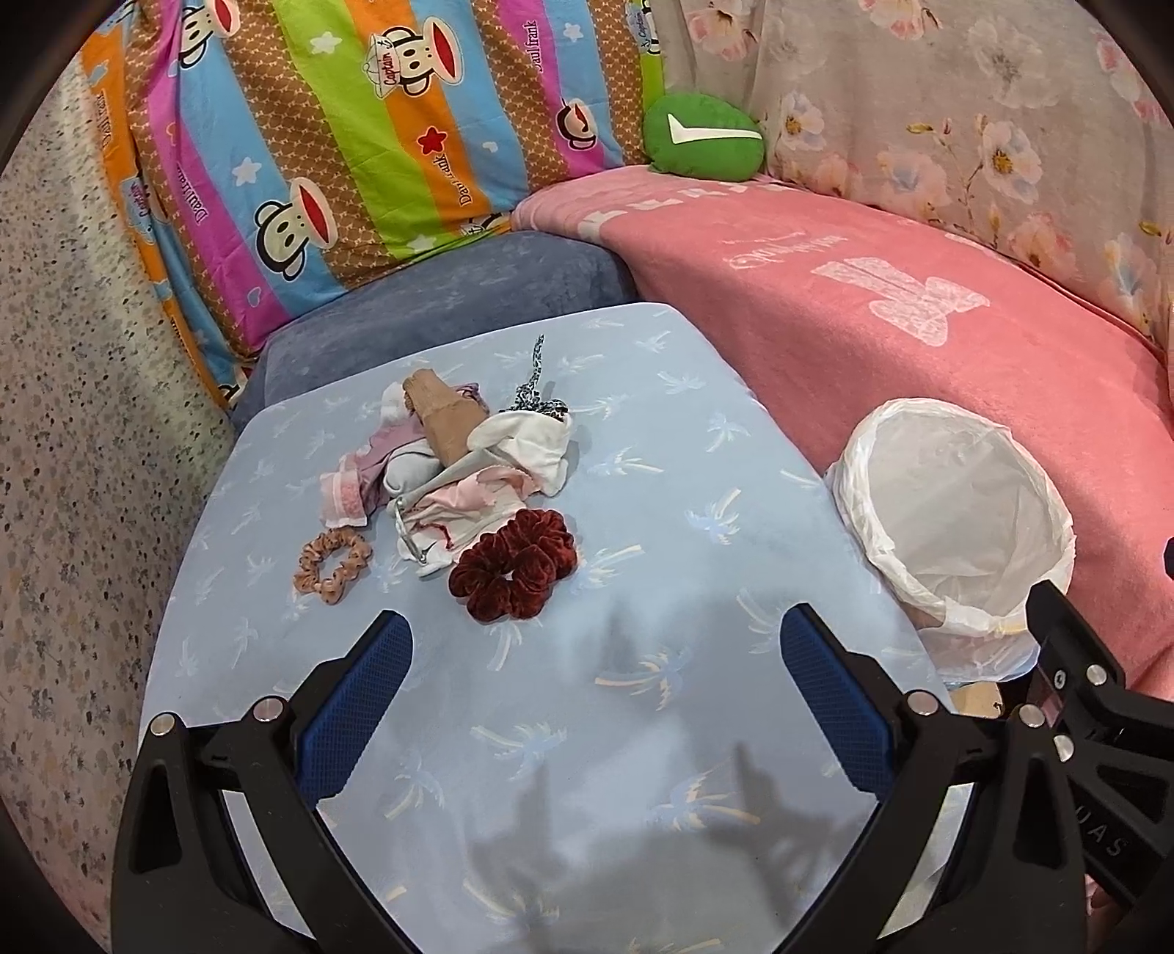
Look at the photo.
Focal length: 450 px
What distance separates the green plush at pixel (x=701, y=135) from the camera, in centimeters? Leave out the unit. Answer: 95.0
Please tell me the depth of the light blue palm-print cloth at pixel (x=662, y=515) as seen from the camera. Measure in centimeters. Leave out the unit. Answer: 32.5
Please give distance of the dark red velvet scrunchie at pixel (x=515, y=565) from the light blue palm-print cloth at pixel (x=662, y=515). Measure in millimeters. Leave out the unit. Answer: 111
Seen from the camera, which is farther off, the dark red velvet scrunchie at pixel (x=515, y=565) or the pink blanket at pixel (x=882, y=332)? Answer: pink blanket
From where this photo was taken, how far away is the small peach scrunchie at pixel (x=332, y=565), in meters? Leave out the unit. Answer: 0.330
